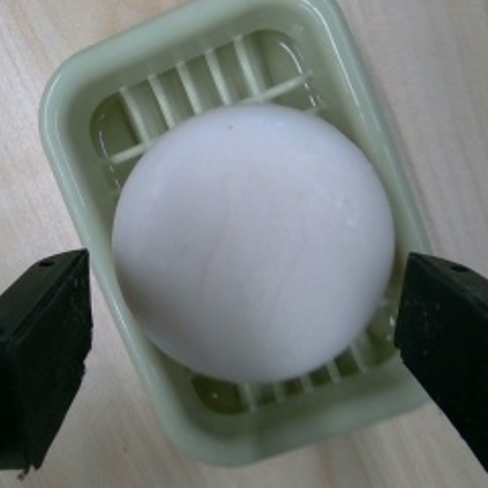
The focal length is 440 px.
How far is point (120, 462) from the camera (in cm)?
16.3
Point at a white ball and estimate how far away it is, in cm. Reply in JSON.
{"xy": [253, 236], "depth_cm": 9.7}
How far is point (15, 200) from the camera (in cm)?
15.4
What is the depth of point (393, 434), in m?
0.154
